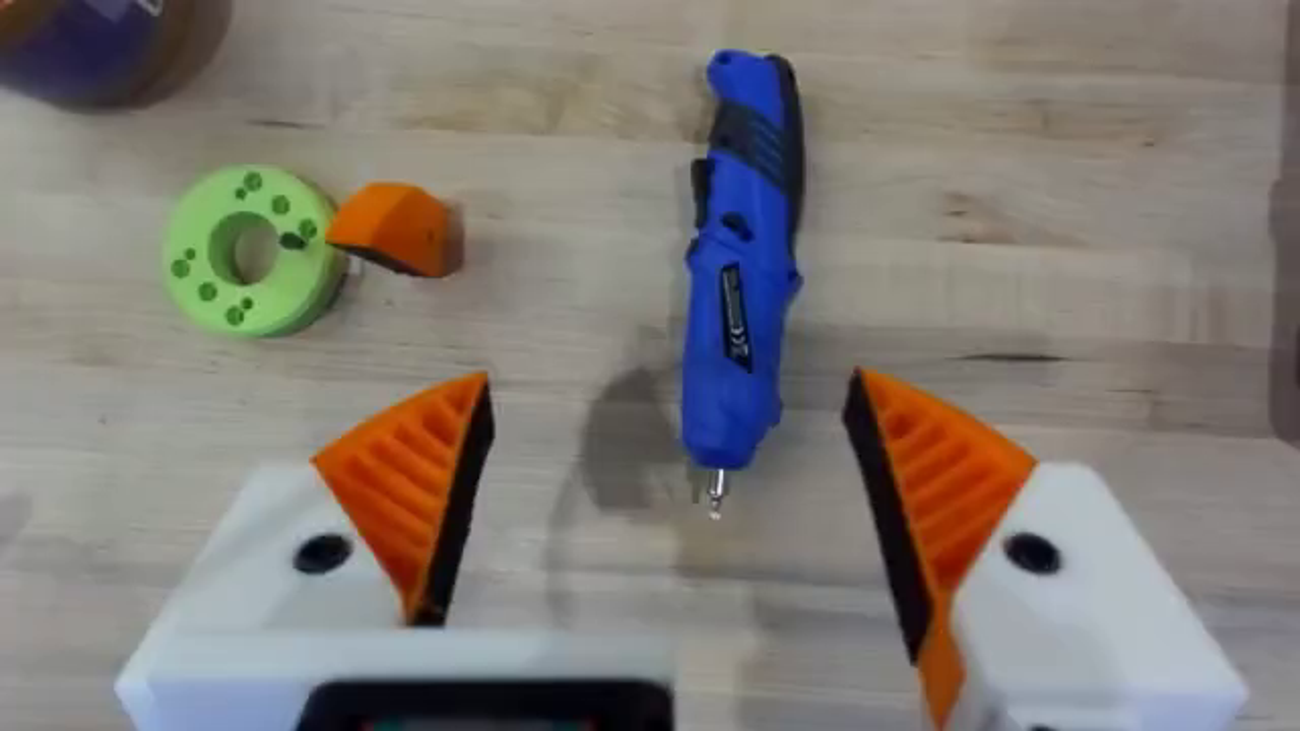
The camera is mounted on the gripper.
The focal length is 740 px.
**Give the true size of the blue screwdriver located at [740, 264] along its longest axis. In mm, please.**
At full length, the blue screwdriver located at [740, 264] measures close to 202 millimetres.

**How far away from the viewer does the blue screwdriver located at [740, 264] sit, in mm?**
The camera sees the blue screwdriver located at [740, 264] at a depth of 348 millimetres.

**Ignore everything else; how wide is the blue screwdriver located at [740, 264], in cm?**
The span of the blue screwdriver located at [740, 264] from edge to edge is 5.4 centimetres.

